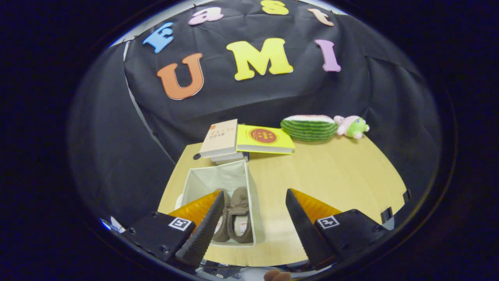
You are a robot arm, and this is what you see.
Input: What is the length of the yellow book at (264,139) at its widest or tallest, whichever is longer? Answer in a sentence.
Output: The physical length of the yellow book at (264,139) comes to roughly 26.5 cm.
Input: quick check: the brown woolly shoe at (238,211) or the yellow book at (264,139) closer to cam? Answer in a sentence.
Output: In the comparison between the brown woolly shoe at (238,211) and the yellow book at (264,139), the closer to the camera is the brown woolly shoe.
